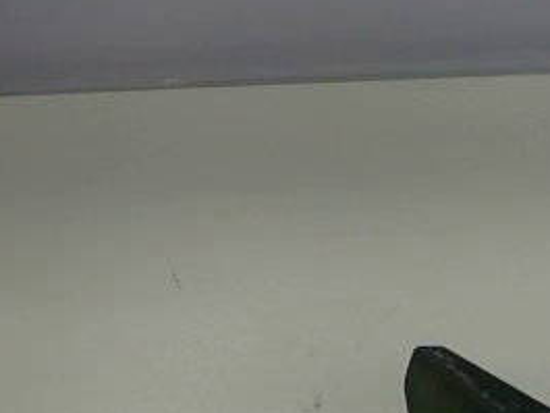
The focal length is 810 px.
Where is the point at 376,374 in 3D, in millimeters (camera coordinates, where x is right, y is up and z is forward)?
(62, -103, 496)

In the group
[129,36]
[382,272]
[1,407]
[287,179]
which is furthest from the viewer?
[129,36]

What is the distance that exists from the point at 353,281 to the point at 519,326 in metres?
0.107

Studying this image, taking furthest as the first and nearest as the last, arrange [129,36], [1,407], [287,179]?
[129,36] → [287,179] → [1,407]

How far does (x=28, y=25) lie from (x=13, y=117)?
0.248 feet

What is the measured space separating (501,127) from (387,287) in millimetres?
168

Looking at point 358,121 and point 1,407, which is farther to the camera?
point 358,121

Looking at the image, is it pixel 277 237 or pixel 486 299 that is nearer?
pixel 486 299

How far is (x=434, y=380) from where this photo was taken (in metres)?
0.135

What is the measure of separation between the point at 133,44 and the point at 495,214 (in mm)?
314

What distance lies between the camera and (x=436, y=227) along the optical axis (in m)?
0.567

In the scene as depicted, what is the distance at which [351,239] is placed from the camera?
1.852ft

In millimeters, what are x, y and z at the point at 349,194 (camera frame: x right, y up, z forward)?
(52, 8, 590)

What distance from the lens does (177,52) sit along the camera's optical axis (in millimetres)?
672

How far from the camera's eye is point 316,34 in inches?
25.90

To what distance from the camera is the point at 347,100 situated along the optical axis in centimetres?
65.3

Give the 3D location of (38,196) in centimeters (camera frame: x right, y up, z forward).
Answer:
(-18.1, 0.8, 61.1)

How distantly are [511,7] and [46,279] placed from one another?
0.399 metres

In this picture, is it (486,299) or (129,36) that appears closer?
(486,299)

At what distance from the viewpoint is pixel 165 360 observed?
20.12 inches

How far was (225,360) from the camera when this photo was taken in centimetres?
50.9

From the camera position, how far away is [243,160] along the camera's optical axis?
619mm

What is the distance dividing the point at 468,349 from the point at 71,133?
0.351 meters
